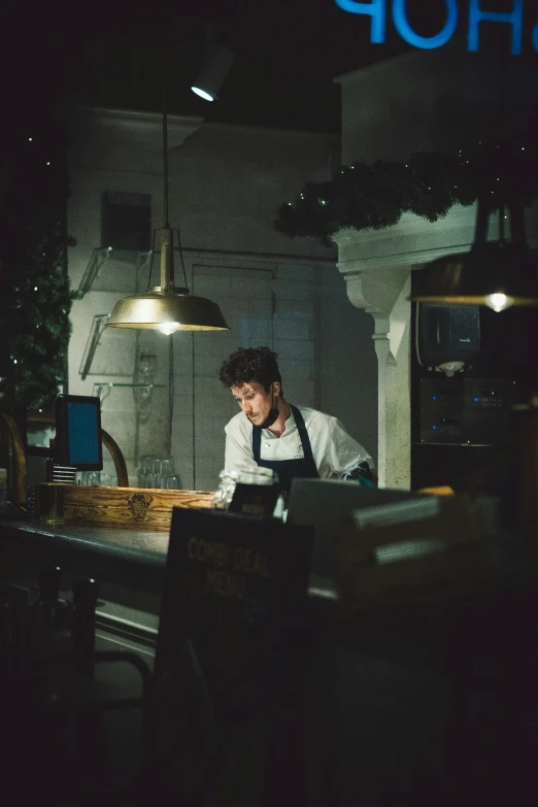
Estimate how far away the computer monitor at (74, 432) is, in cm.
442.6
